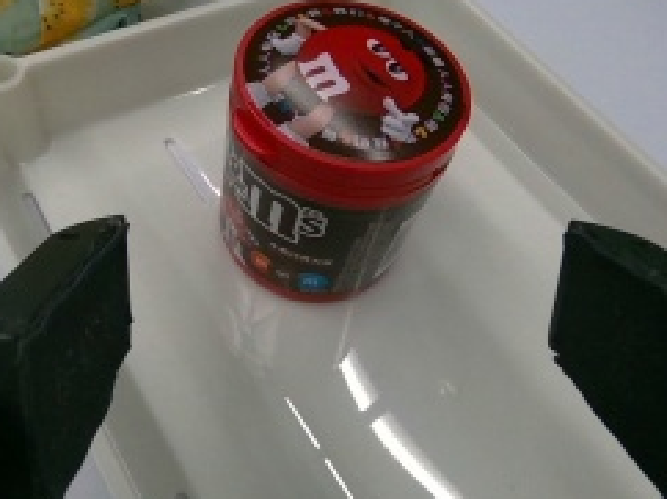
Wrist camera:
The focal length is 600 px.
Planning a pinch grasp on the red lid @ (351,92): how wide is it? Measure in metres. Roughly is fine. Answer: 0.06 metres
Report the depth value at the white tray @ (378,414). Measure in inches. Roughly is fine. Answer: 7 inches
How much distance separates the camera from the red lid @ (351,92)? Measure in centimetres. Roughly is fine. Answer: 15 centimetres
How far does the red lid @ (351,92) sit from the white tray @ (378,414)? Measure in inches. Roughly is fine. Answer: 4 inches
